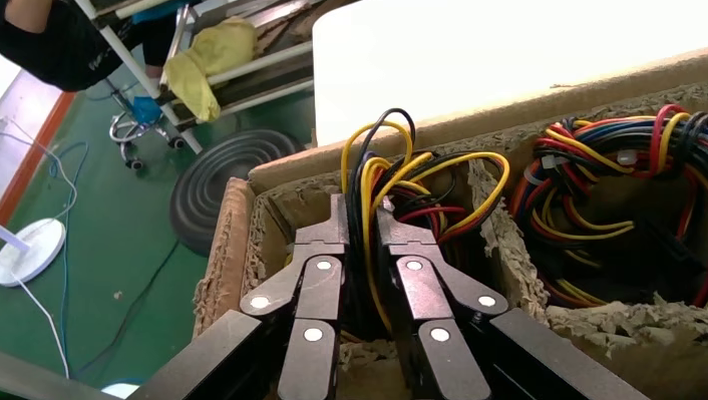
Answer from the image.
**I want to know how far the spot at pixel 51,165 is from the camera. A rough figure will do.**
2.34 meters.

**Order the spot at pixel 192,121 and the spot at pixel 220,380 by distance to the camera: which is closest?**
The spot at pixel 220,380.

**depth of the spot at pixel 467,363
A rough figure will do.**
0.08 meters.

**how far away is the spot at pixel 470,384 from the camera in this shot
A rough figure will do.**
0.08 meters.

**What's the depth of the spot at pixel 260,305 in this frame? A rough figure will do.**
0.10 meters.

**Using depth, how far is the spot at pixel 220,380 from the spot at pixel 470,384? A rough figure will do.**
0.05 meters.

